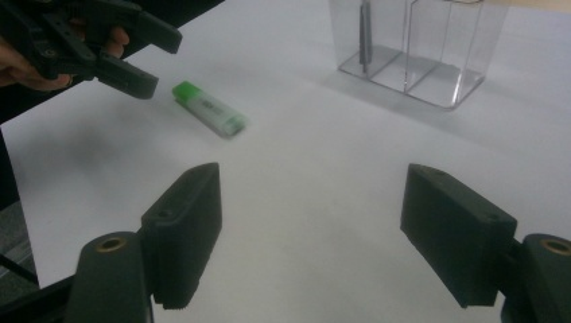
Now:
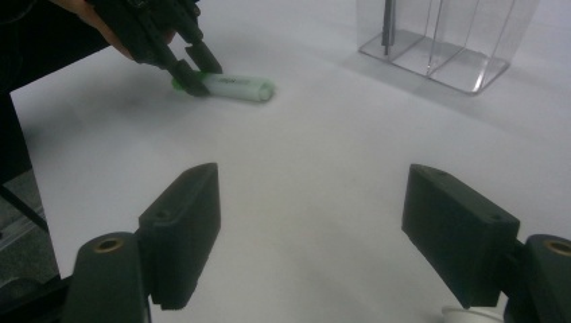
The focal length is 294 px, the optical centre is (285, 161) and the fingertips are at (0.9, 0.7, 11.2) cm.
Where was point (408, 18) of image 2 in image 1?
[385, 33]
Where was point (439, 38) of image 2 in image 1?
[413, 52]
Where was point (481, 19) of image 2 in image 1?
[454, 31]
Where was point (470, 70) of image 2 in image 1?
[447, 85]
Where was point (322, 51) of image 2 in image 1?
[302, 71]
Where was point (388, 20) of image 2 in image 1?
[364, 38]
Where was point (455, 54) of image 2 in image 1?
[432, 69]
